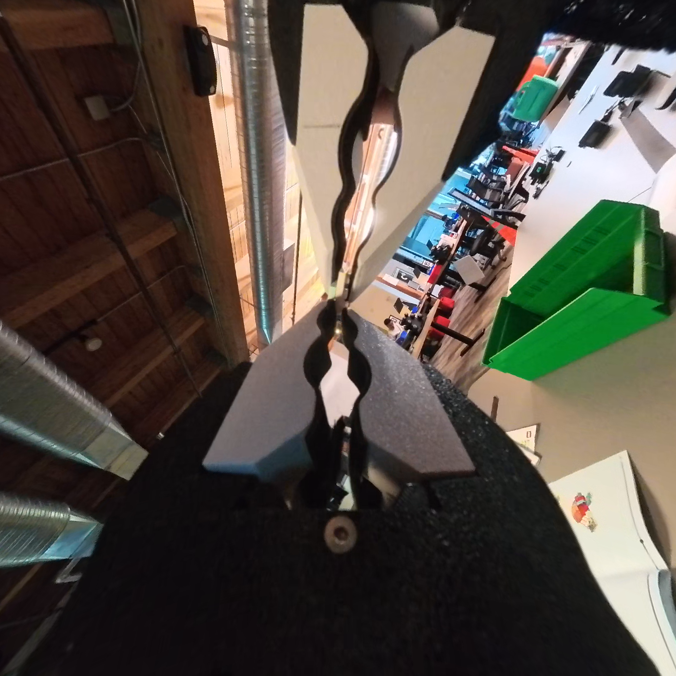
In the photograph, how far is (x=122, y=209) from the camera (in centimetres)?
233.9

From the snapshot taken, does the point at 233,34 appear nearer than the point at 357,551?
No

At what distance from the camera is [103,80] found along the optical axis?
184.5 cm

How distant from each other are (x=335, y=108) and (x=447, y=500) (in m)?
0.13

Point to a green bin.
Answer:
[585,293]

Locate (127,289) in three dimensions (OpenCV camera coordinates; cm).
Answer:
(-202.6, -46.6, 272.7)

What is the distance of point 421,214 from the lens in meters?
0.12

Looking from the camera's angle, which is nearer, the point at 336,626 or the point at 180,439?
the point at 336,626

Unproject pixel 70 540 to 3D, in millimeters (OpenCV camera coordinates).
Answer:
(-2434, 1850, 2585)

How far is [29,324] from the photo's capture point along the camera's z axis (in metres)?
2.14

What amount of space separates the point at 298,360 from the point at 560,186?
1722 mm

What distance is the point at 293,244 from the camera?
3.55 meters

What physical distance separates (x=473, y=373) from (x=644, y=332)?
308.7 centimetres

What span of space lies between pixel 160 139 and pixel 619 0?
276.7 centimetres

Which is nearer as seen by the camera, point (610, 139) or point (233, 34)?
point (610, 139)

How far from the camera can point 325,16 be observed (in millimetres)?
95

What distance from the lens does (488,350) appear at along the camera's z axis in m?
0.63

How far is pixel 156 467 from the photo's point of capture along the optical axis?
0.210ft
